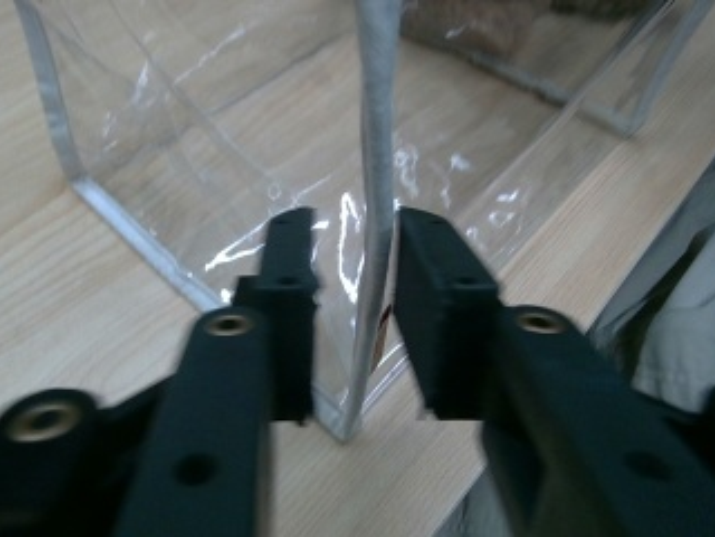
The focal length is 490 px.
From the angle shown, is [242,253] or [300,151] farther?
[300,151]

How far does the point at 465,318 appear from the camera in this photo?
8.3cm

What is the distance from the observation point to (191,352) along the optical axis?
70 mm

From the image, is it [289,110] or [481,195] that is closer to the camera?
[481,195]

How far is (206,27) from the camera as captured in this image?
357mm

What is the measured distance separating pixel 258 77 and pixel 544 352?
0.996 ft

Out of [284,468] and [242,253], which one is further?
[242,253]

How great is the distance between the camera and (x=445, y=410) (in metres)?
0.089

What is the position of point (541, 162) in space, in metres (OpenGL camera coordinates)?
(0.105, 0.061, -0.285)

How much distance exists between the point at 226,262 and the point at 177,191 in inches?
2.32

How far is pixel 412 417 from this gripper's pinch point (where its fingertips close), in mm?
113

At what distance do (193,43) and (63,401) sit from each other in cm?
34.4

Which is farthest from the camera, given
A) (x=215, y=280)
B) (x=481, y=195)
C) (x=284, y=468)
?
(x=481, y=195)

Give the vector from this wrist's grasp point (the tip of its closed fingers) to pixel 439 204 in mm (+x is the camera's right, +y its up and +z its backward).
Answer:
(45, 29, -155)

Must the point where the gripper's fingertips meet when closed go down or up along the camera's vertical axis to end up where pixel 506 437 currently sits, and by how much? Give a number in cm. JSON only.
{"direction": "down", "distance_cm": 3.1}

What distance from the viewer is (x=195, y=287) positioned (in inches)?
8.83

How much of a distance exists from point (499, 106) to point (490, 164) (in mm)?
55

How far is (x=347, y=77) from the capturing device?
0.326 m

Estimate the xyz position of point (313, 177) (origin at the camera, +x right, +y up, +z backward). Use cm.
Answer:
(-2.5, 5.1, -27.1)

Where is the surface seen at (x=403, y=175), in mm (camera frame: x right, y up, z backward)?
(25, 52, -275)

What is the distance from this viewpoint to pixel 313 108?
0.306m

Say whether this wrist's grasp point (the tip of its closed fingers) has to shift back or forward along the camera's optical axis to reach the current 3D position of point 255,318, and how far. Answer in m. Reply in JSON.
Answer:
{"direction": "back", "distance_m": 0.029}

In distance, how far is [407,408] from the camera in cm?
19.9

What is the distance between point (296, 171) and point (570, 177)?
0.154m

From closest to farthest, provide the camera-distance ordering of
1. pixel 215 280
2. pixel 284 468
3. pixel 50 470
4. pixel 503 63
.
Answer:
pixel 50 470, pixel 284 468, pixel 215 280, pixel 503 63

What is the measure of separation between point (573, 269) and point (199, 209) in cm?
19.2

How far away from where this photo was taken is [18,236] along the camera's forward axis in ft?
0.788
